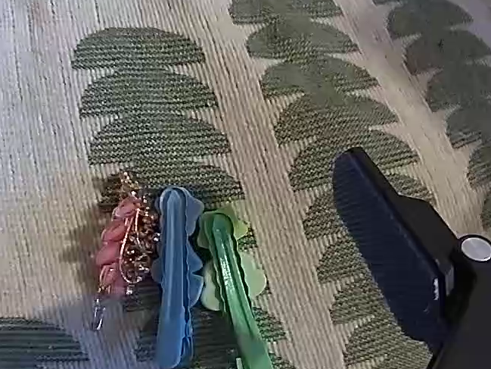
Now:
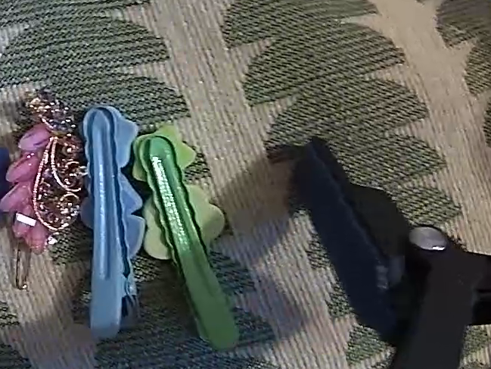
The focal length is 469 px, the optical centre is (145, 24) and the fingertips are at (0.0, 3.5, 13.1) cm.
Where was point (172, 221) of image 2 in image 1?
[226, 280]
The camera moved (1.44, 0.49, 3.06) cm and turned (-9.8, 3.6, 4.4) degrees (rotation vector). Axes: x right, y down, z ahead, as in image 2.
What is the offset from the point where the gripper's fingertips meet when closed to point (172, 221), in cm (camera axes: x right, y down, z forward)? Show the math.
In image 1: (226, 280)
Lens distortion: too large to triangulate
Depth by eye ≈ 10.5 cm
Right of the camera ≈ 0.7 cm
Down from the camera ≈ 4.7 cm
Offset = (right, down, depth) - fingertips = (0.7, 4.7, 10.5) - (0.0, 3.5, 13.1) = (0.7, 1.2, -2.6) cm
Is that point where the fingertips would close? maybe
